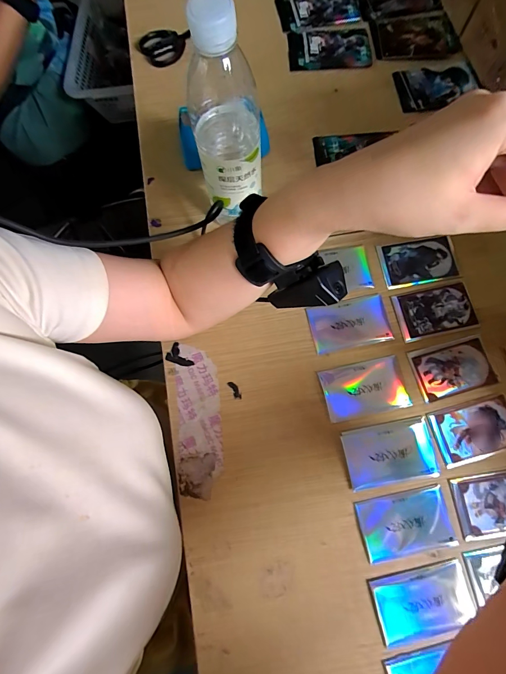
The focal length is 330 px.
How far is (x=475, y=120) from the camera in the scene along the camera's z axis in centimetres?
16.3

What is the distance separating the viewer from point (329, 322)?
1.314ft

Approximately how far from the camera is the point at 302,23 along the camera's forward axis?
521mm

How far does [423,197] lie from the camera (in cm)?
17.9

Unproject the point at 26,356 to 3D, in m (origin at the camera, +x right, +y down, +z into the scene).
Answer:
(-0.156, 0.013, 0.230)

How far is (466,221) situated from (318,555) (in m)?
0.339

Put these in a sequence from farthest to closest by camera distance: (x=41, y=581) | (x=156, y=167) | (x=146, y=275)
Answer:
(x=156, y=167), (x=146, y=275), (x=41, y=581)

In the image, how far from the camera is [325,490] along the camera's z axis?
0.360 m

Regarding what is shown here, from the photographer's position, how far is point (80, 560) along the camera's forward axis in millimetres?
210

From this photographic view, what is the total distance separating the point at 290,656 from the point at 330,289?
362 millimetres

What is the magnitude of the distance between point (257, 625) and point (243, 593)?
1.23 inches

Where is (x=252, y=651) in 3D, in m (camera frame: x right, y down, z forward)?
(-0.001, 0.312, 0.331)

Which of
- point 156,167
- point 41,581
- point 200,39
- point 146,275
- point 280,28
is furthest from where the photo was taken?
point 280,28

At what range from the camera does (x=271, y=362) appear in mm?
394

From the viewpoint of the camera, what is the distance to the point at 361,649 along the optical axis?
12.96 inches

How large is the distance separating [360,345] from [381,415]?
8.2cm

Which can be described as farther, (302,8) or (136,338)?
(302,8)

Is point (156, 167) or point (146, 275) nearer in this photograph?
point (146, 275)

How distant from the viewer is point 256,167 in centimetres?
33.8

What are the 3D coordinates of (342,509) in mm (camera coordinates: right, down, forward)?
(96, 184, 356)

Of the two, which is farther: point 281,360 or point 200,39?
point 281,360

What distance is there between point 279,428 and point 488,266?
0.328 m

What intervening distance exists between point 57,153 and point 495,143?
825 millimetres
